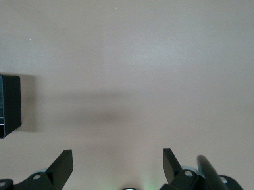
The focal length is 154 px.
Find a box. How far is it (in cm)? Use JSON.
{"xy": [9, 105], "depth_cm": 57.3}
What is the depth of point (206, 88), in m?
0.63
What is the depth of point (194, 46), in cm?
60.0
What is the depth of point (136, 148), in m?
0.68
